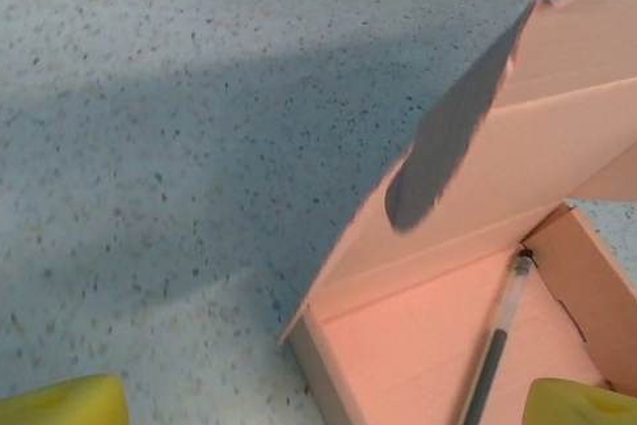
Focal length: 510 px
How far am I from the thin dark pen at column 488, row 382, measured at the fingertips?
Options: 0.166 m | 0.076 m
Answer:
0.166 m
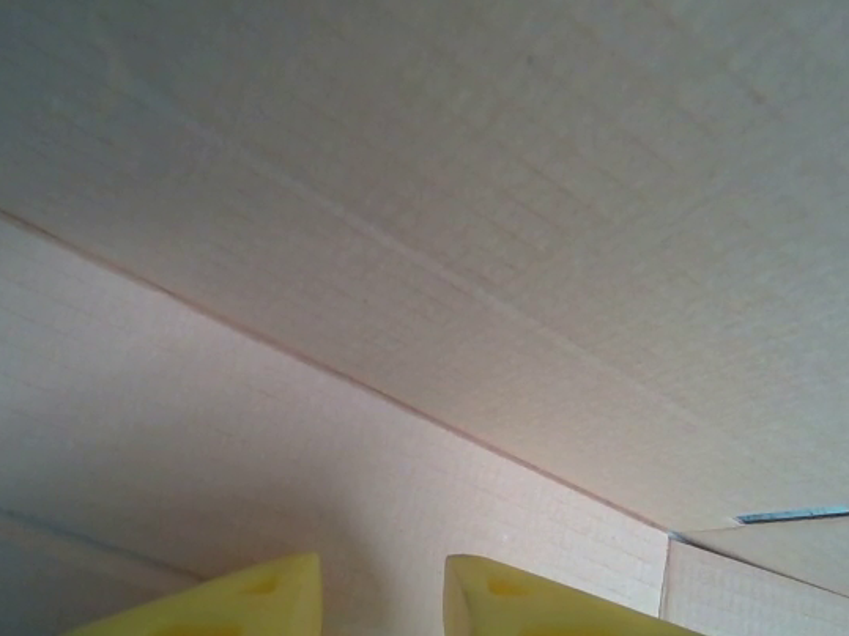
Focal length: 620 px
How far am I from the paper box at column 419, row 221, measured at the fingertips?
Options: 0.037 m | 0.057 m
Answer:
0.057 m
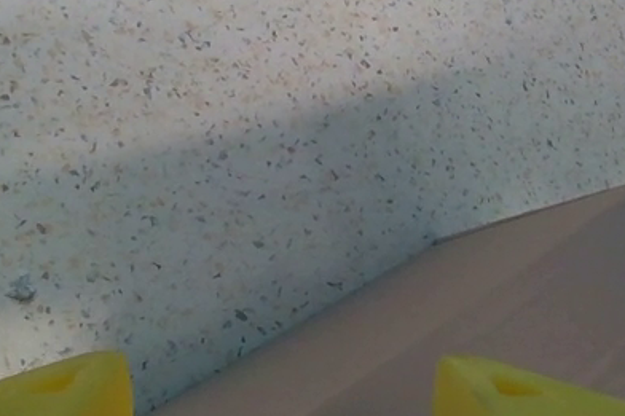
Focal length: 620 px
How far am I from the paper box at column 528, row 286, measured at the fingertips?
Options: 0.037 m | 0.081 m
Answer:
0.081 m
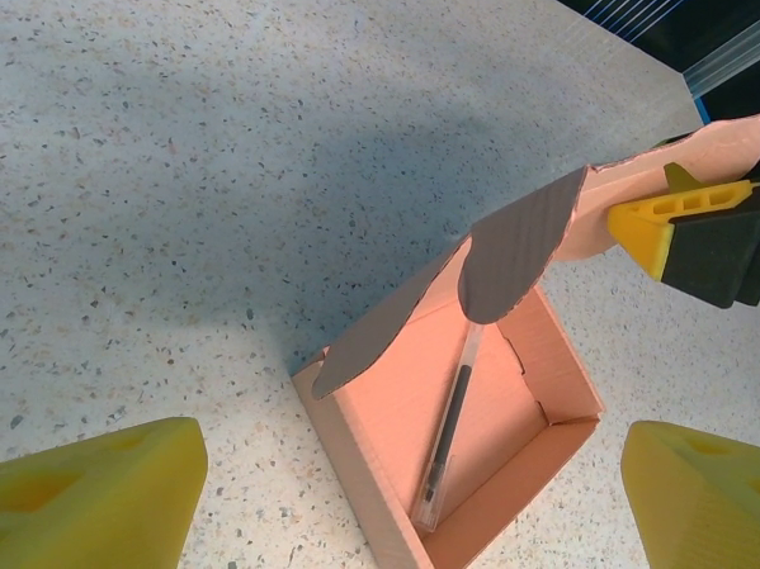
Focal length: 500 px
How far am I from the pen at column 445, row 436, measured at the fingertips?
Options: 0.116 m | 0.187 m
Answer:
0.187 m
